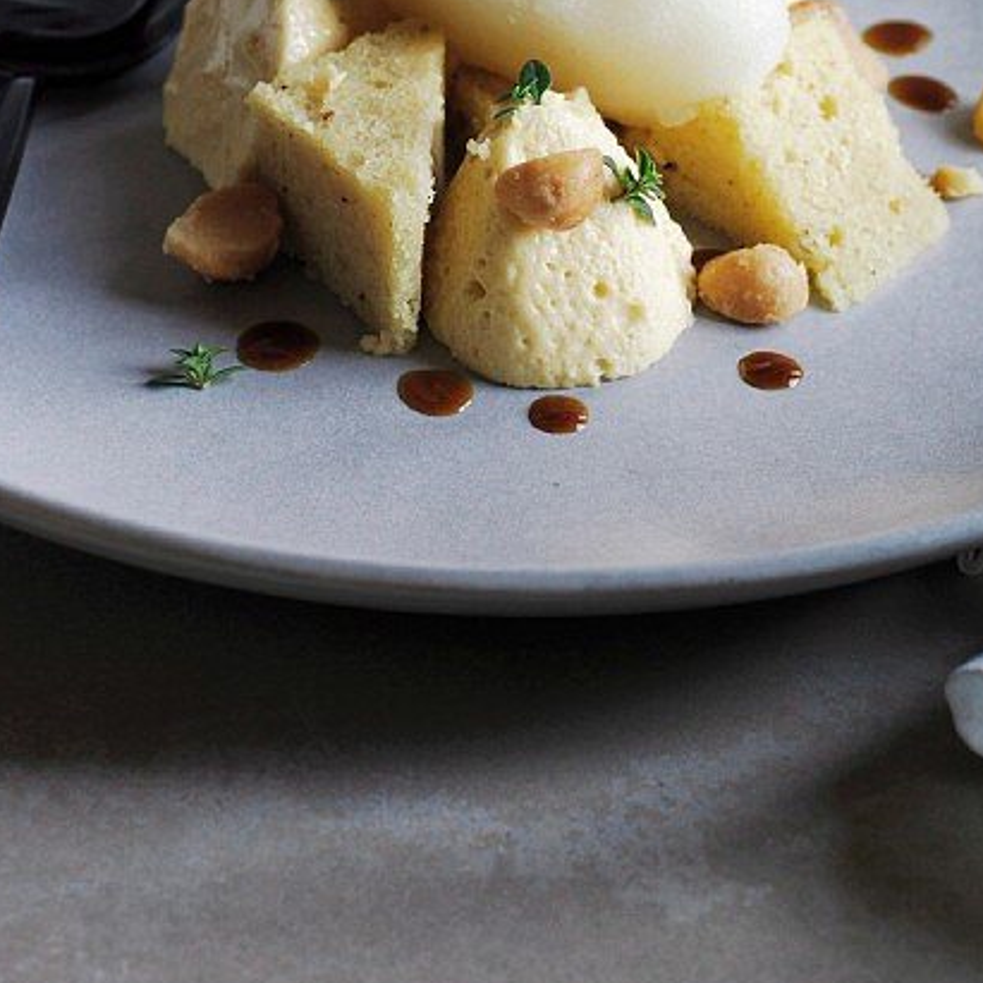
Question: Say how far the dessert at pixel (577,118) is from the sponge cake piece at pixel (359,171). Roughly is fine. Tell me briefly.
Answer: 3 cm

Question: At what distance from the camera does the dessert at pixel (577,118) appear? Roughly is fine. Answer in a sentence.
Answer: I'd say 61 cm.

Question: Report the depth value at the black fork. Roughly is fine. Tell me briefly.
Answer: Maybe 65 cm.

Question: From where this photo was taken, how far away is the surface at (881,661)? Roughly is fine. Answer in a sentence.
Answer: It's about 58 cm away.

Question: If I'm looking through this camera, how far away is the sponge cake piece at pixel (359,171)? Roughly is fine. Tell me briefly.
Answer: Around 60 cm.

